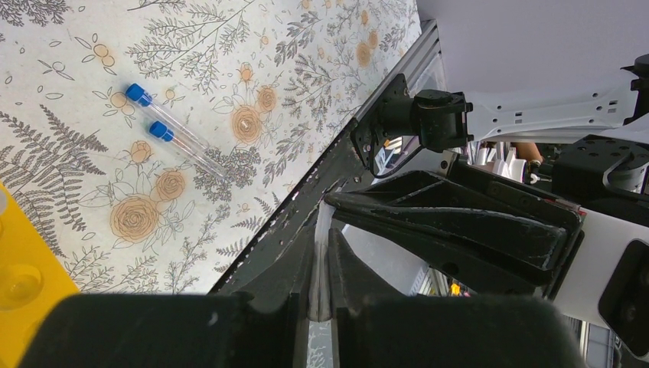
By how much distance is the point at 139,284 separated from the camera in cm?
28.9

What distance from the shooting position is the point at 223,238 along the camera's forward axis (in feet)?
1.162

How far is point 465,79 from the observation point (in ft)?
2.579

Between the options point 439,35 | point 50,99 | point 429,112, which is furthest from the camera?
point 439,35

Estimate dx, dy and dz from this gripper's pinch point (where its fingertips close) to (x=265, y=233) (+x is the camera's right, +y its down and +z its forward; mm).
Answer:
(-72, 37, 252)

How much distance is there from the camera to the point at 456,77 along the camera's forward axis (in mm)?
794

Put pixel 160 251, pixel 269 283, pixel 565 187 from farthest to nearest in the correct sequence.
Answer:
1. pixel 160 251
2. pixel 565 187
3. pixel 269 283

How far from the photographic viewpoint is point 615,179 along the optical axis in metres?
0.256

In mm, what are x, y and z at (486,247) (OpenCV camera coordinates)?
(87, 32, 178)

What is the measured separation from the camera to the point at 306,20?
417mm

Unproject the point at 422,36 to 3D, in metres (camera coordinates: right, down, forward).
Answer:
(0.202, -0.318, 0.690)

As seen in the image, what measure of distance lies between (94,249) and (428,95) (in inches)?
18.22

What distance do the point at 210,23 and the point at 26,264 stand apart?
0.811 feet

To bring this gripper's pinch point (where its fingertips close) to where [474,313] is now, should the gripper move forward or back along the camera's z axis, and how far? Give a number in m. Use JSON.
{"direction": "back", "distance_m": 0.117}

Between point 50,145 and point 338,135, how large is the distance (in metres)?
0.349

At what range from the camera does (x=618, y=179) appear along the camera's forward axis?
256mm

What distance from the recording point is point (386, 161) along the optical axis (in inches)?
23.82

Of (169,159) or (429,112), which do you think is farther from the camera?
(429,112)

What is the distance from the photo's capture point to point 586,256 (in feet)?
0.553

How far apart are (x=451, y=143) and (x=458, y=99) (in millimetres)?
65

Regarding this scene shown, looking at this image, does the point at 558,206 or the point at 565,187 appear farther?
the point at 565,187

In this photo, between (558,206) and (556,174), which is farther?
(556,174)

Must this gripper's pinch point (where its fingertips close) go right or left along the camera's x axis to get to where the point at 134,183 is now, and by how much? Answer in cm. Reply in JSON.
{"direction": "left", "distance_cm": 16.1}

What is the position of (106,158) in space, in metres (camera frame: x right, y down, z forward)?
(-0.174, -0.023, 0.259)

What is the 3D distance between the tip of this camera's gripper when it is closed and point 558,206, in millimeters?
124

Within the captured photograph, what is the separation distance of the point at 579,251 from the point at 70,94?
1.116 ft

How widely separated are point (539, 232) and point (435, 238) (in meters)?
0.051
